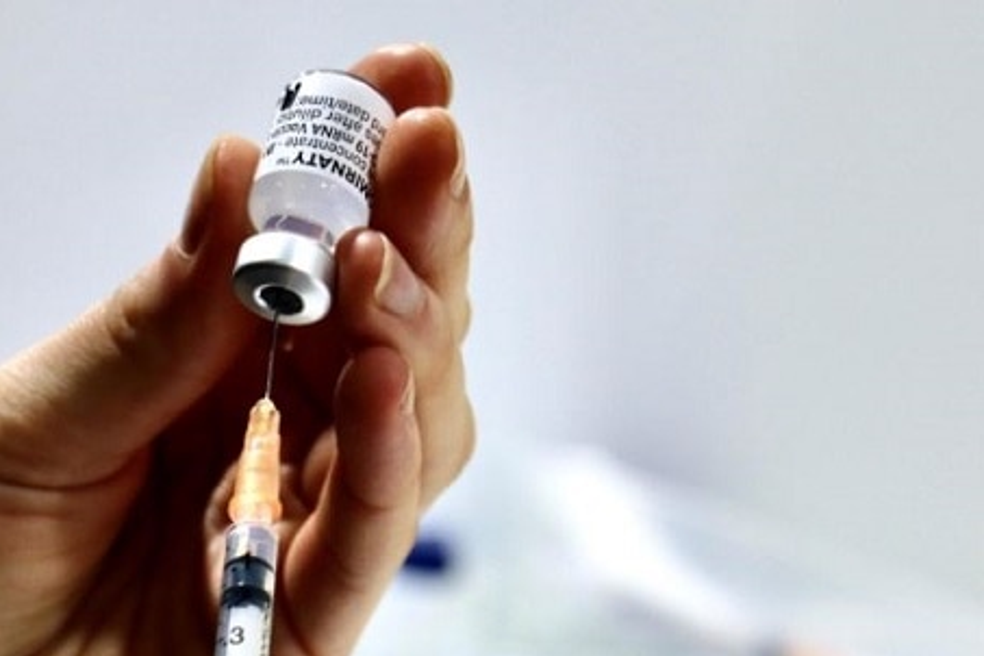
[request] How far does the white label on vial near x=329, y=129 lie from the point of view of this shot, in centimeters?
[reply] Approximately 29.2 cm.
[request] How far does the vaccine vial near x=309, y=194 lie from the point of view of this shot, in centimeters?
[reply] Approximately 29.1 cm.
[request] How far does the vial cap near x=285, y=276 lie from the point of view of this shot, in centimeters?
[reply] Approximately 28.6 cm.
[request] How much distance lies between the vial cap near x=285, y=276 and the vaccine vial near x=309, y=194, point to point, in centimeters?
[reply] Around 1.2 cm, point to point.
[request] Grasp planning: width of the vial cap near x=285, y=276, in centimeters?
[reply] The vial cap near x=285, y=276: about 1.3 cm.
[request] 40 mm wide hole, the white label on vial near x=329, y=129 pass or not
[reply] Yes.
